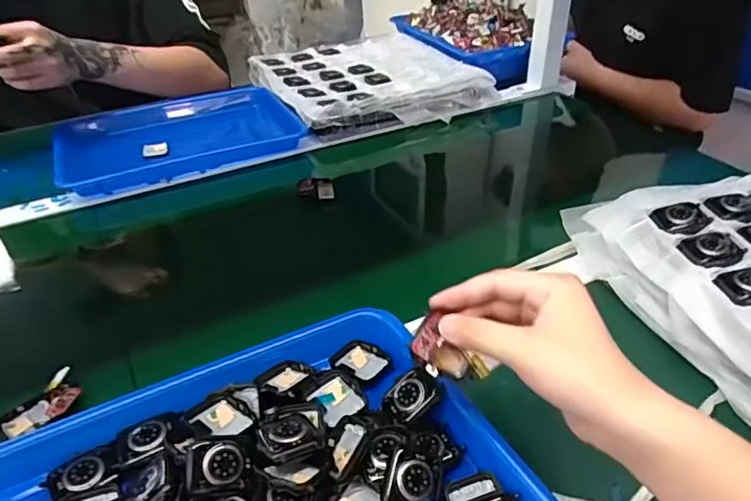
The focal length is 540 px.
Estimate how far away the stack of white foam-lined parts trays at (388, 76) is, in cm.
91.6
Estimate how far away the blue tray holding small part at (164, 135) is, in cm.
80.8
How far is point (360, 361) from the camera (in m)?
0.423
